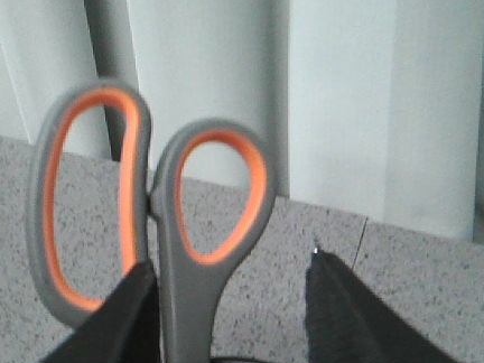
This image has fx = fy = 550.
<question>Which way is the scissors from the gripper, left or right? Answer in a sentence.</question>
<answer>From the hand's current position, the scissors is to the left.</answer>
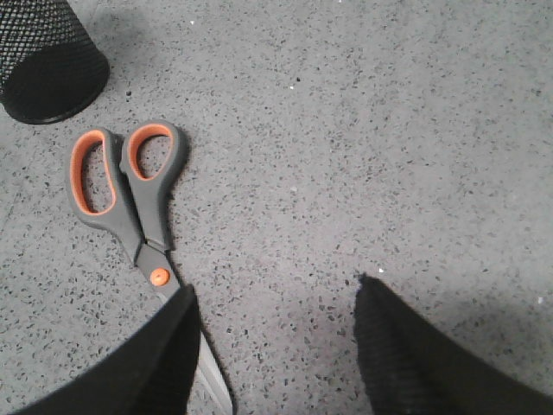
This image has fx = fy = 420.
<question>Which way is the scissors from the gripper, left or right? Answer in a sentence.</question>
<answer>From the hand's current position, the scissors is to the left.</answer>
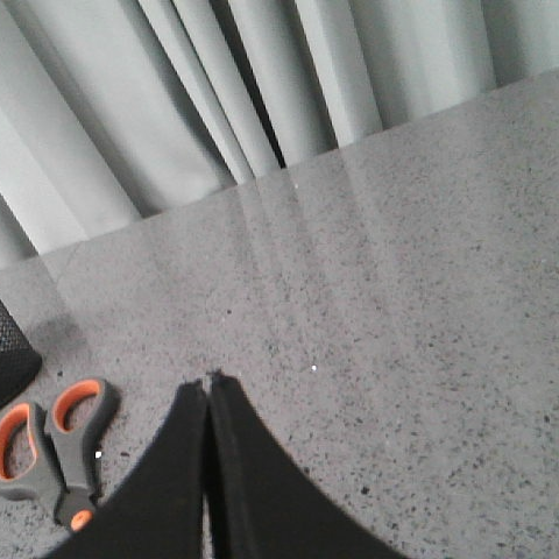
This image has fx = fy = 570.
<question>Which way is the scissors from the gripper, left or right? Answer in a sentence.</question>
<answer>From the hand's current position, the scissors is to the left.</answer>
